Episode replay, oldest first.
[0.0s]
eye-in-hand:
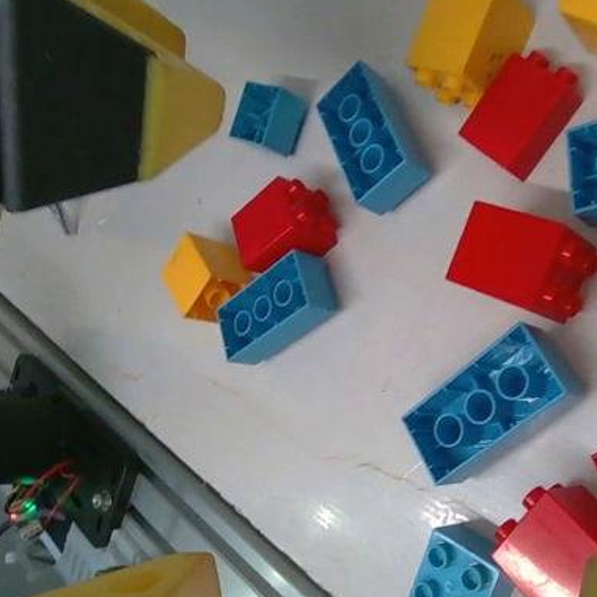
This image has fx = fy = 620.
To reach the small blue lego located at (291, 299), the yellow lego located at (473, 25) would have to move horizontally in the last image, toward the left.
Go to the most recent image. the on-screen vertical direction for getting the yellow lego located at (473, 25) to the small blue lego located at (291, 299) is down
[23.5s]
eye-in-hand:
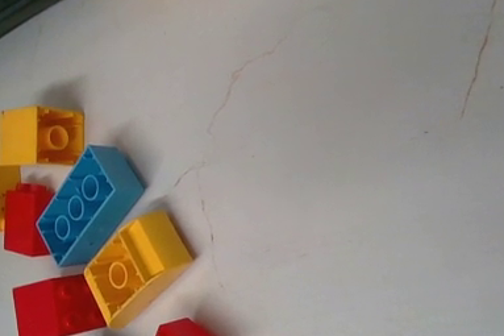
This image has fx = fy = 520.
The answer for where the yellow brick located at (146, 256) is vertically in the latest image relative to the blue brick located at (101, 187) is down.
